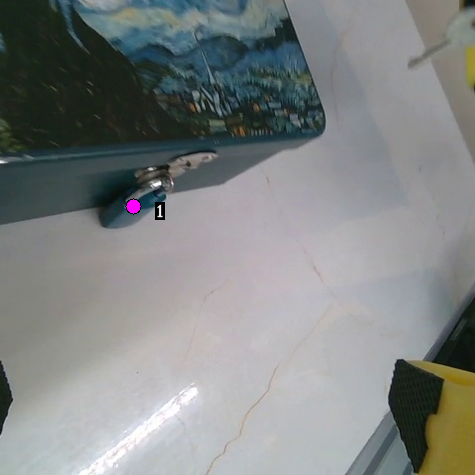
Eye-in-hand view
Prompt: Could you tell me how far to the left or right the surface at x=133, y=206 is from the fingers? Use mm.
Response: left 28

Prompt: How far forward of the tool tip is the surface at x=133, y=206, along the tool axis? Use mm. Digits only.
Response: 92

